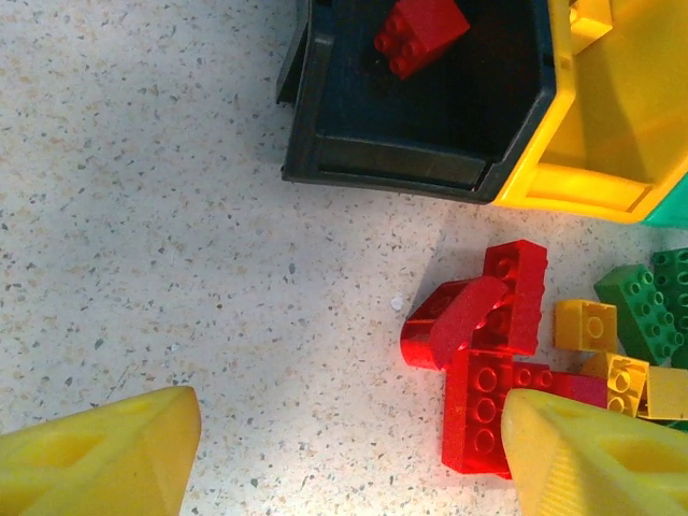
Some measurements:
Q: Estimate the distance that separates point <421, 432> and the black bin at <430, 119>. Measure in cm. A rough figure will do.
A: approx 19cm
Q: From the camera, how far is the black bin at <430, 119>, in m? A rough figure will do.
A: Maybe 0.26m.
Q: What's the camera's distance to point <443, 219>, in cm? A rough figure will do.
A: I'd estimate 26cm.
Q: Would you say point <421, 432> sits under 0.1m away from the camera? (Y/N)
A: N
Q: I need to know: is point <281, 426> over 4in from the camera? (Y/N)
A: Y
